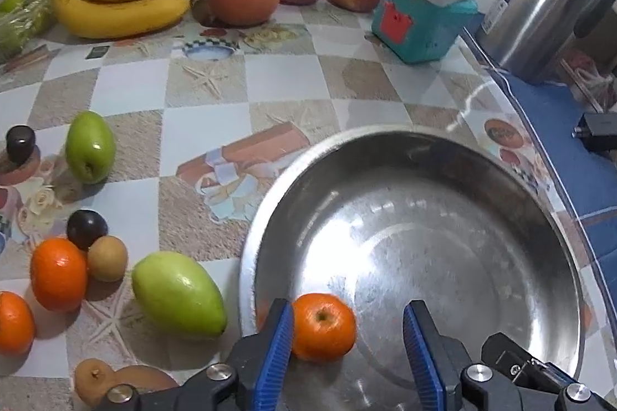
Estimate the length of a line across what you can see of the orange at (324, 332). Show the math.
True size ≈ 3.4 cm
Opposite edges: (324, 293), (324, 361)
Size in pixels = 361 − 293 = 68 px
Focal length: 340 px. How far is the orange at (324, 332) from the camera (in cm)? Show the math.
Depth = focal length × true size ÷ size in pixels = 340 × 3.4 ÷ 68 = 17.0 cm
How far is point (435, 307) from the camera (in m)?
0.210
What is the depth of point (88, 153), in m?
0.160
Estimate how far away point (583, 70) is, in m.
0.470
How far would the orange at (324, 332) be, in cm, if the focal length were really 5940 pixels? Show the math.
Depth = focal length × true size ÷ size in pixels = 5940 × 3.4 ÷ 68 = 297.0 cm
